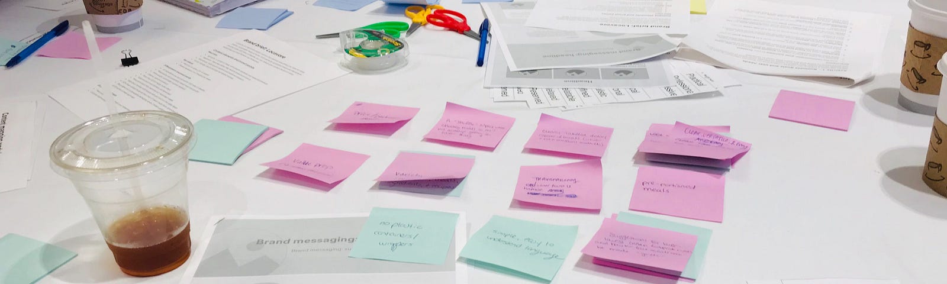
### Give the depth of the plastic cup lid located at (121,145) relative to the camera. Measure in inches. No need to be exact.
26

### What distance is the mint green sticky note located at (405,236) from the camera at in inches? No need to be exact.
29

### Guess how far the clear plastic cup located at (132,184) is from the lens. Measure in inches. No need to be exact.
26

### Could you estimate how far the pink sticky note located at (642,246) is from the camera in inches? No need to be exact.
28

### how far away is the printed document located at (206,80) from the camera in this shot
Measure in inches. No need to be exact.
41

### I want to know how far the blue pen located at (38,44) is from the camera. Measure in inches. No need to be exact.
46

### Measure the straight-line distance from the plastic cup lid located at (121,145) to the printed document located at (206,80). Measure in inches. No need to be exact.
15

